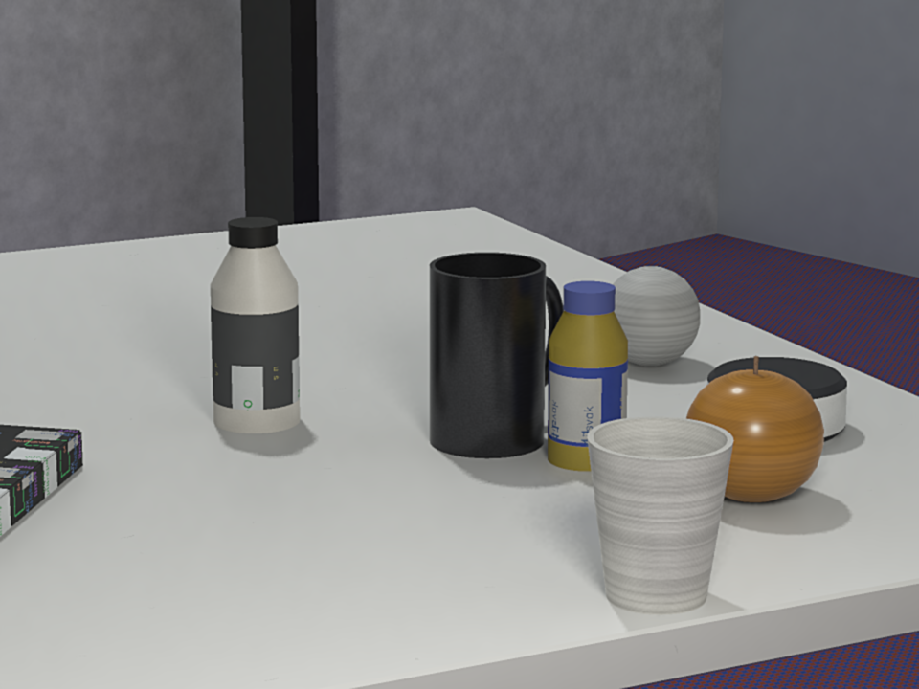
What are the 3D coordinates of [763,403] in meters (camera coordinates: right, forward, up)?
(0.166, 1.313, -0.032)

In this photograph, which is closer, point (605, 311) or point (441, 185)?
point (605, 311)

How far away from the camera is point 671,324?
158.3 centimetres

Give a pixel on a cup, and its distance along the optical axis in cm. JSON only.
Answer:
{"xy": [659, 509], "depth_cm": 115.9}

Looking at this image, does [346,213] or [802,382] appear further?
[346,213]

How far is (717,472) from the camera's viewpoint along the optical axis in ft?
3.821

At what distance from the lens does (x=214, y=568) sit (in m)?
1.242

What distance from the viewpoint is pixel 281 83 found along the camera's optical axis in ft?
14.450

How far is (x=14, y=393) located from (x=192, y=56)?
3.063 meters

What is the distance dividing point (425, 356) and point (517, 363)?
0.236 m

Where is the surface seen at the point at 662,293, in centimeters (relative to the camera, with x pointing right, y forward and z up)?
(13.4, 158.4, 3.4)

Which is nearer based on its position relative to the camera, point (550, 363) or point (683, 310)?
point (550, 363)

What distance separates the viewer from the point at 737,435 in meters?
1.310

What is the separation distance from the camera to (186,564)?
1.249m

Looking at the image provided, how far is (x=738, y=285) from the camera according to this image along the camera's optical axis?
5171 millimetres

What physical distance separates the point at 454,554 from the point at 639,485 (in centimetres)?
14.6

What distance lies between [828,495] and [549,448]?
0.167 m

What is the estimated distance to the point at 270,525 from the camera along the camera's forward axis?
1.307m
